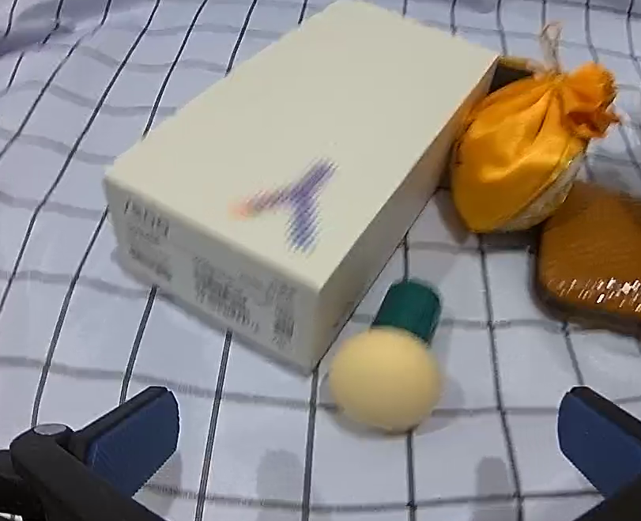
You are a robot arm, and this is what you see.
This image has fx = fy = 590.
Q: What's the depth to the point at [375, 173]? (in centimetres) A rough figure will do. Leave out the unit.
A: 21
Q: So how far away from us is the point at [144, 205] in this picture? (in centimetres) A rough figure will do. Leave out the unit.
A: 20
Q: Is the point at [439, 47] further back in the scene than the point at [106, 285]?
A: yes
